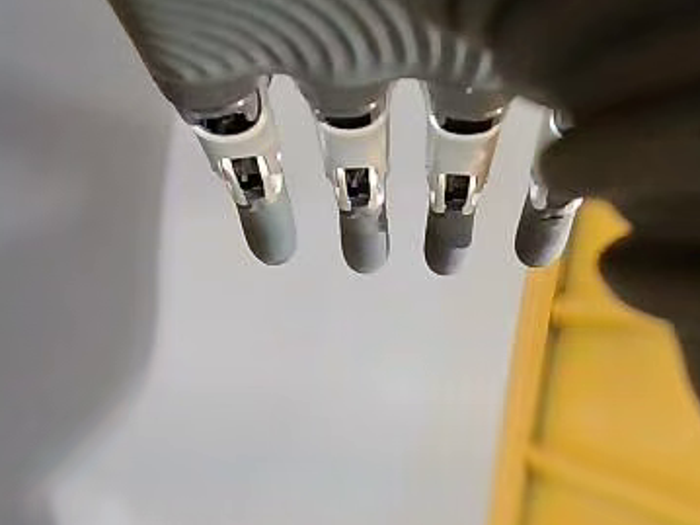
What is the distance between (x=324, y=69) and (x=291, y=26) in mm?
12

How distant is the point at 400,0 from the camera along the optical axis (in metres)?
0.064

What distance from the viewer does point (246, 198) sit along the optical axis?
0.156m

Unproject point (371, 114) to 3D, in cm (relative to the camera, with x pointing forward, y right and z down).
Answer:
(13.2, 0.5, -3.1)

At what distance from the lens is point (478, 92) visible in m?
0.099

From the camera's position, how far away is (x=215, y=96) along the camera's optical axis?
4.28 inches

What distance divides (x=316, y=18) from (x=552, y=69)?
2.8 centimetres

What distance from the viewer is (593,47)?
0.052m

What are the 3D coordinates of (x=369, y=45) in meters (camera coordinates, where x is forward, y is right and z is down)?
(0.075, 0.003, -0.025)

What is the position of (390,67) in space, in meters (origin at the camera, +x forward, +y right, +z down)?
(0.084, 0.006, -0.025)

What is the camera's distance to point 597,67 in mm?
53

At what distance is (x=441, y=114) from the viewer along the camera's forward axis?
0.129 m

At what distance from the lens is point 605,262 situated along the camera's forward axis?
62 millimetres

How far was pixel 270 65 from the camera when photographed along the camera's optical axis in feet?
0.309
